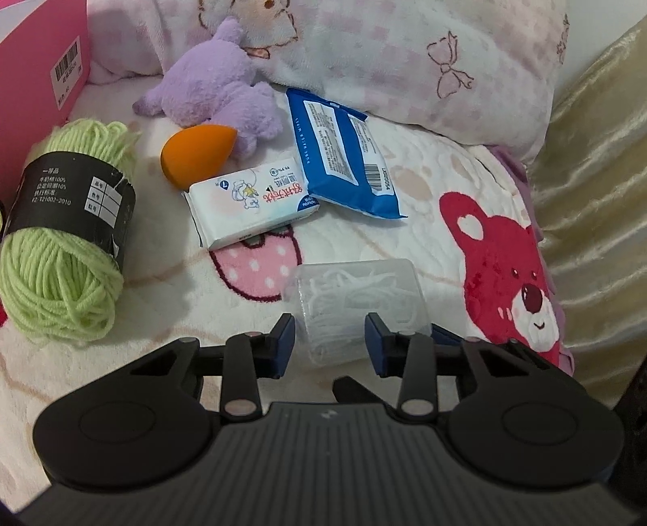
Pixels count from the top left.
The purple plush seen at x=210, y=84 and the orange sponge seen at x=194, y=156: which one is nearer to the camera? orange sponge
Please tell me the depth of the white tissue pack seen at x=250, y=206 as seen from the camera. [cm] 19.5
i need the depth for the large pink-checked pillow seen at x=404, y=61
[cm] 22.4
At what distance from the camera does the spot at x=122, y=320 appear? [cm] 14.9
Give me the range from the camera to the spot at x=187, y=30. [cm] 16.9
Find which of the spot at x=449, y=358 and the spot at x=189, y=266 lies farther from the camera. spot at x=189, y=266
Estimate the camera's range to the spot at x=273, y=211. [cm] 20.2
Kindly provide the distance between the white tissue pack seen at x=250, y=206 and the orange sponge seen at x=194, y=156. [cm] 5.0
